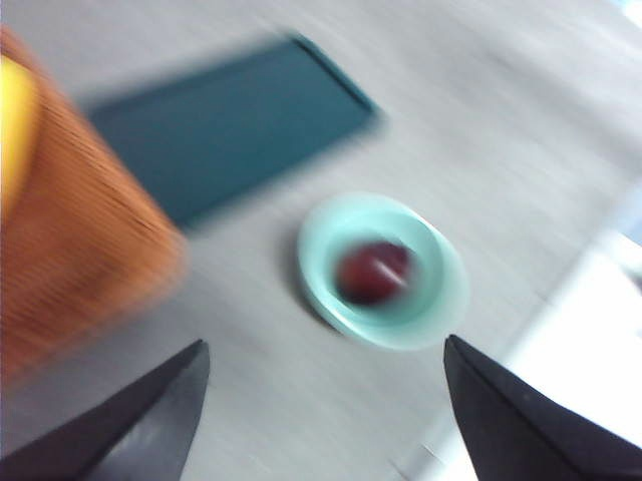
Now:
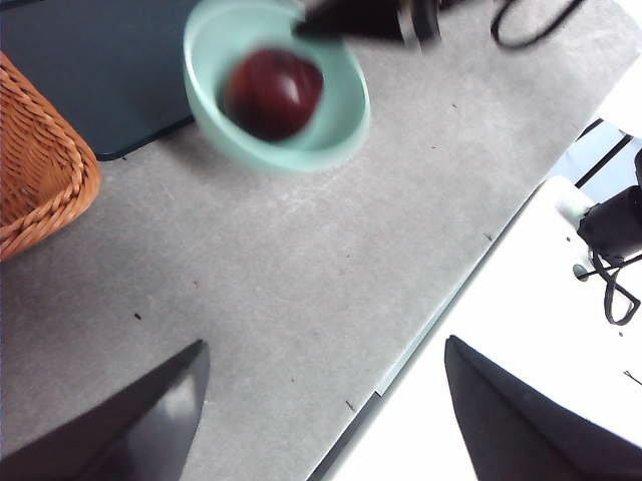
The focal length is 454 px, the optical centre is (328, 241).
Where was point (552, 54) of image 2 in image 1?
[613, 115]
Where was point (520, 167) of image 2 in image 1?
[583, 233]
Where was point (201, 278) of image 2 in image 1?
[267, 347]
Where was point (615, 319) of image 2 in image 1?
out of view
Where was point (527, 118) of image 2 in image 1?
[589, 182]
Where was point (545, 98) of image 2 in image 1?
[607, 161]
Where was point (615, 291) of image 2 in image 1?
out of view
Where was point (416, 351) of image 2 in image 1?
hidden
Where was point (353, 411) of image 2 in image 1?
out of view
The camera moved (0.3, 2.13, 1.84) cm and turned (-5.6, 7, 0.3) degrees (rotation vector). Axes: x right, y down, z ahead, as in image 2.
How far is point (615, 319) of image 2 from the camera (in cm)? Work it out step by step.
In image 1: out of view, so can't triangulate
Estimated depth ≈ 46.1 cm
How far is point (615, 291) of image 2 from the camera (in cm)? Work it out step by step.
In image 1: out of view, so can't triangulate
Estimated depth ≈ 47.6 cm
